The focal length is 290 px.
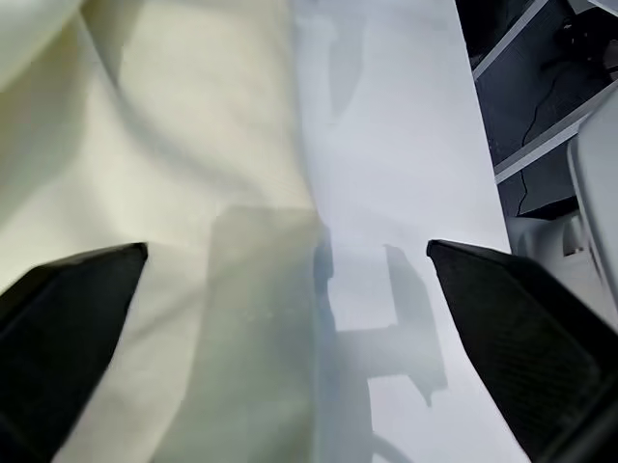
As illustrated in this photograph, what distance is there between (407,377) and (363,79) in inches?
7.19

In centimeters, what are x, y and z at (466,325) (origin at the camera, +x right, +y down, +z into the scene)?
(4.4, 2.2, 8.1)

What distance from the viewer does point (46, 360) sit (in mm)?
61

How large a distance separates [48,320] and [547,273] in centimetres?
10.5

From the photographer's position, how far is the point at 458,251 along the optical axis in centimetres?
8.3

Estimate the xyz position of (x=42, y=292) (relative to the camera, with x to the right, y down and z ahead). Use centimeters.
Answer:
(-5.5, 1.0, 6.0)

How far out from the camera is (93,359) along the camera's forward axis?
7.6 cm

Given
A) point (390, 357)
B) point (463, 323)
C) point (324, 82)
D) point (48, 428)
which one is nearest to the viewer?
point (48, 428)

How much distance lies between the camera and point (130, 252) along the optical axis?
0.09 metres

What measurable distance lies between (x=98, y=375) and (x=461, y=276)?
0.10 meters

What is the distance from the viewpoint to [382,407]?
123 mm

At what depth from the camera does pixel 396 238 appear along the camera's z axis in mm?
156

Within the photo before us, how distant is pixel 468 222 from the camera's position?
16.9 centimetres

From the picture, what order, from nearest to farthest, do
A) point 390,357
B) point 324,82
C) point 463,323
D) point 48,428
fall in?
point 48,428 < point 463,323 < point 390,357 < point 324,82

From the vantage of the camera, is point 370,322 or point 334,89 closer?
point 370,322

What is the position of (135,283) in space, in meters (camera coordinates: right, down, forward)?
(-0.055, 0.012, 0.093)

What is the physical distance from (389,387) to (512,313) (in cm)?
7.9

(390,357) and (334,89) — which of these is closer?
(390,357)

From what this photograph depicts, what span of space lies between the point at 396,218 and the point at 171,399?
13.1 cm

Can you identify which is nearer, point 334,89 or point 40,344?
point 40,344

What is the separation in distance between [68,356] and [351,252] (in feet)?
0.36

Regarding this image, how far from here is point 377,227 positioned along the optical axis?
155 mm

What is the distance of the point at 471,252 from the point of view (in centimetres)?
7.7
